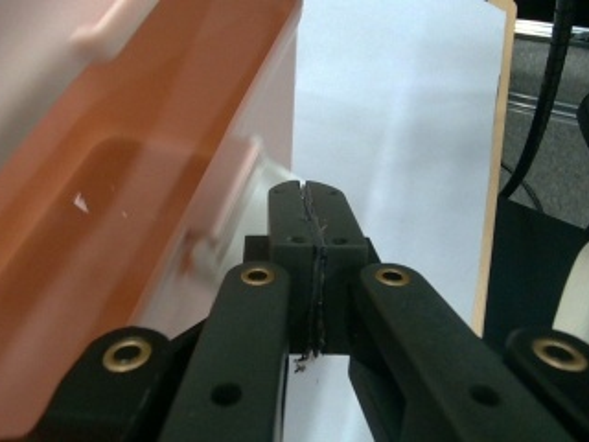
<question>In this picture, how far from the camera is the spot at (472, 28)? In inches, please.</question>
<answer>That's 14.1 inches.</answer>
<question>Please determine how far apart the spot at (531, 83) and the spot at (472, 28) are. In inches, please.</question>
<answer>About 40.2 inches, straight-line.</answer>
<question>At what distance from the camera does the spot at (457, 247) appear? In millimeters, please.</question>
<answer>Roughly 244 millimeters.</answer>
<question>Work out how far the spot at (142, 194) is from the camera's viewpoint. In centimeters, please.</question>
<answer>Close to 25.9 centimeters.</answer>
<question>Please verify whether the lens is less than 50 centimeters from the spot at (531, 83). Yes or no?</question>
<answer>No</answer>
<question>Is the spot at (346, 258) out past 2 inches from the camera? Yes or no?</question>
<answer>Yes</answer>
